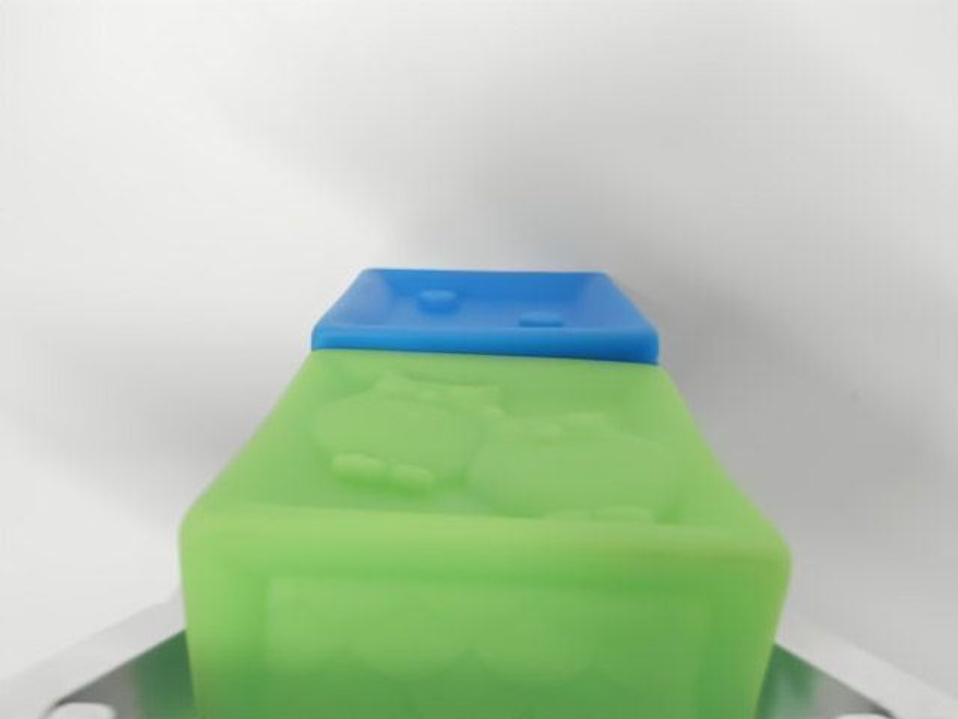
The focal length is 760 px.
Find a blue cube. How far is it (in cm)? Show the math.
Pixel: (404, 310)
Edges: (334, 305), (647, 319)
Span in the image = √((647 - 334)² + (319 - 305)²) = 313 px
Physical span ≈ 5.1 cm
Distance from the camera = focal length × physical span / span in the image = 760 × 5.1 / 313 = 12.4 cm
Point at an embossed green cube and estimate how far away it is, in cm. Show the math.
Pixel: (443, 535)
Edges: (183, 534), (776, 534)
Span in the image = 776 - 183 = 593 px
Physical span ≈ 5.5 cm
Distance from the camera = focal length × physical span / span in the image = 760 × 5.5 / 593 = 7.0 cm
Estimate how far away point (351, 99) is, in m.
0.156
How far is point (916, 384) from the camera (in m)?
0.170
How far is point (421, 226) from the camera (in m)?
0.163
